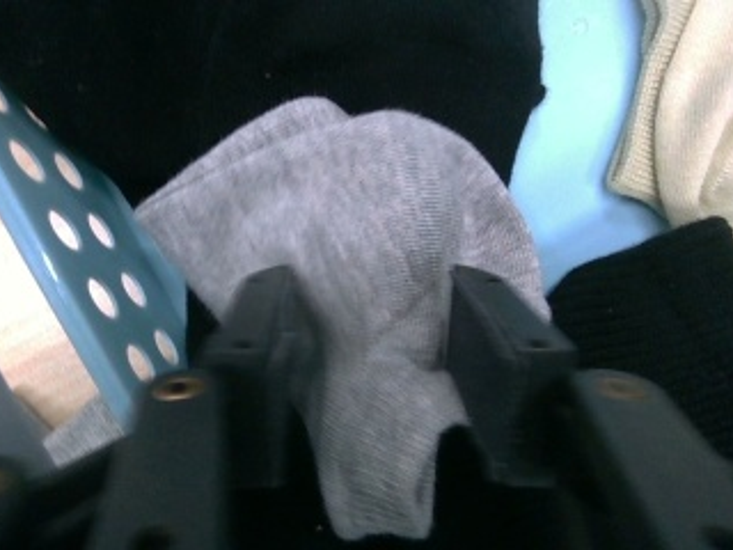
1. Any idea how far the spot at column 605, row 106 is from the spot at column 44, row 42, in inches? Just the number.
5.4
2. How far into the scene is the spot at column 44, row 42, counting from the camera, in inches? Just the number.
3.5
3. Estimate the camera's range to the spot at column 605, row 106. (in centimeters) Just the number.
14.3
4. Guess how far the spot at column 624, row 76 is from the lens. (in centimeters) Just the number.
14.3
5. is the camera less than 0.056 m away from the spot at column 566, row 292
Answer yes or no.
No
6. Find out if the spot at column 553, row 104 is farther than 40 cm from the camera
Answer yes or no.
No
